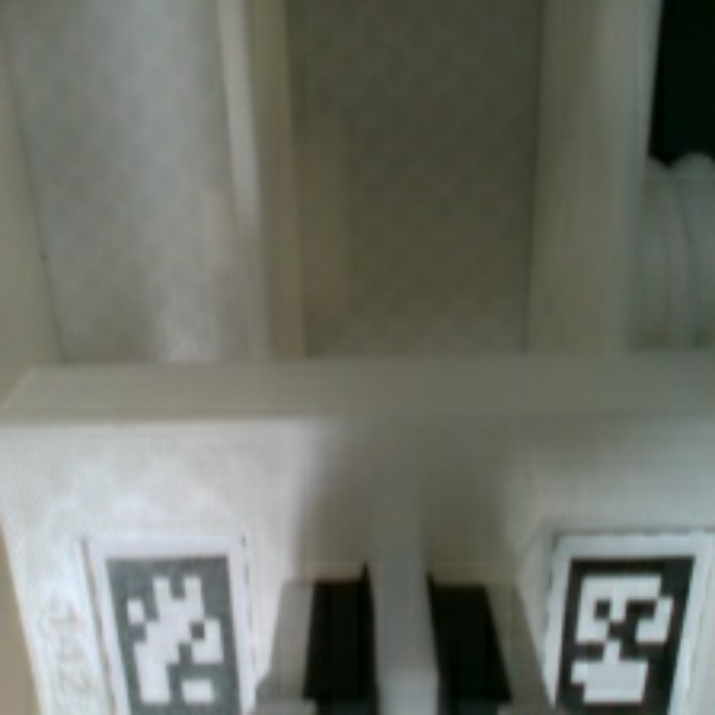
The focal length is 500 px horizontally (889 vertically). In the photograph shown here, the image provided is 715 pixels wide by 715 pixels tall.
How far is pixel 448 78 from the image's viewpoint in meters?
0.117

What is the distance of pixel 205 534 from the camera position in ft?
0.251

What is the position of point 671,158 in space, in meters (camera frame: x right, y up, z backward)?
(0.072, 0.025, -0.118)

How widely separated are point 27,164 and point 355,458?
0.096 m

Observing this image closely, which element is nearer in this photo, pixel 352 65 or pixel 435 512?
pixel 435 512

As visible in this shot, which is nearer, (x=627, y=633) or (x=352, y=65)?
(x=627, y=633)

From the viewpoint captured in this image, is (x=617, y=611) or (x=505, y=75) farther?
(x=505, y=75)

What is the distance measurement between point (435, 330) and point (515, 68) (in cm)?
4.0

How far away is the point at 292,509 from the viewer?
0.248 feet

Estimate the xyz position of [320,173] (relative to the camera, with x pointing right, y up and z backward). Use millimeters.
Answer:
(-10, 24, -123)

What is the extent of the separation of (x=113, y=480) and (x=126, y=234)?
0.195 feet

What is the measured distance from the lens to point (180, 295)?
0.127m

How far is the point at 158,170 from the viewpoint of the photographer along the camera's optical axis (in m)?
0.120

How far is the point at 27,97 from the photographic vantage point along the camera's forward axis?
0.377 feet

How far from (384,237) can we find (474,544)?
0.059 m

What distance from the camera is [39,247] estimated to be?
12.4cm

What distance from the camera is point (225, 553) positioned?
0.254 feet

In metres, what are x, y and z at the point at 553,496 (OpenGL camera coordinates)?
(0.029, -0.012, -0.075)

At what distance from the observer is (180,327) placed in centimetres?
12.9

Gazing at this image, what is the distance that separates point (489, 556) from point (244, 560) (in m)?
0.038

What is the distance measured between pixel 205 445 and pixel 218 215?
0.189ft
